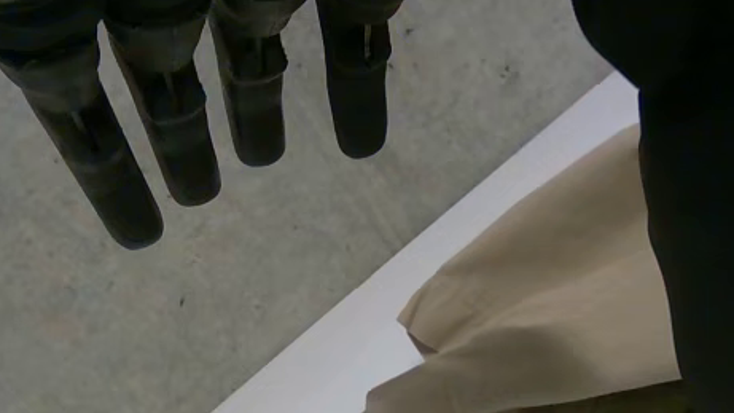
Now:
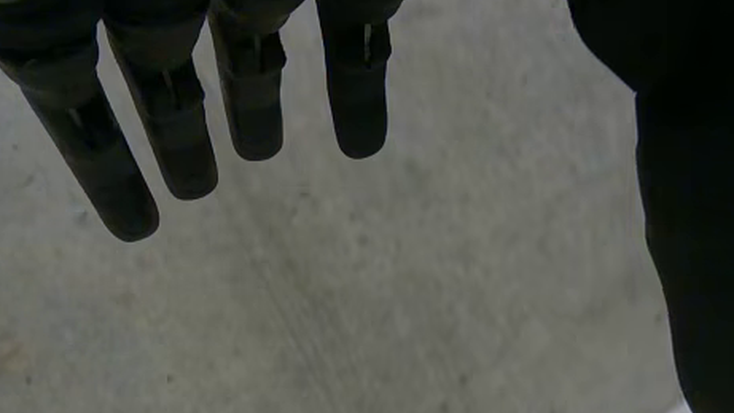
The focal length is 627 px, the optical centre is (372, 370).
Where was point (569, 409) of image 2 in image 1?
[524, 58]
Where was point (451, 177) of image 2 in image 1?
out of view
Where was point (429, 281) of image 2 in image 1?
out of view
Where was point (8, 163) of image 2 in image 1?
out of view
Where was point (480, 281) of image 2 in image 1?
out of view
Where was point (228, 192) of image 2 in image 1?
out of view
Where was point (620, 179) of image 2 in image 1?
out of view
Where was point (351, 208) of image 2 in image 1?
out of view
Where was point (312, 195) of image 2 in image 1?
out of view
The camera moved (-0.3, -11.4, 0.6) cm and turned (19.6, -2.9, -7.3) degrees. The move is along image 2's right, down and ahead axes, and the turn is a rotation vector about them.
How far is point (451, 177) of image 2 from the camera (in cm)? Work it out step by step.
Match in image 1: out of view, so can't triangulate
Depth: about 71.3 cm
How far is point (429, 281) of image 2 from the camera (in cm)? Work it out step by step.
Match in image 1: out of view, so can't triangulate
Depth: about 69.1 cm
